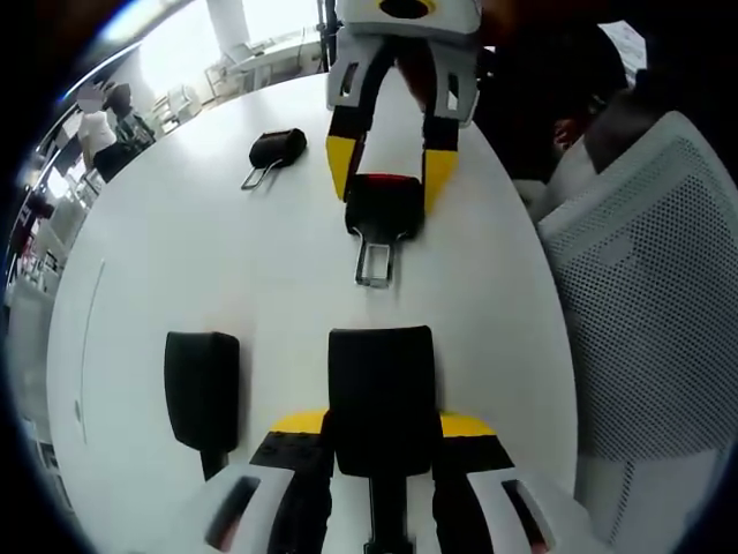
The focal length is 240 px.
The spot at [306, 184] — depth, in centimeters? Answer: 19.0
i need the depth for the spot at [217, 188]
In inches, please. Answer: 7.9
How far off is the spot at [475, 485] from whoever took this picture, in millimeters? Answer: 47
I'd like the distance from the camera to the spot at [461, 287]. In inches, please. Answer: 5.9
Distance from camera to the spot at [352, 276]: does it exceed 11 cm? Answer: yes
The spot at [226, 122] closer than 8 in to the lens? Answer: no
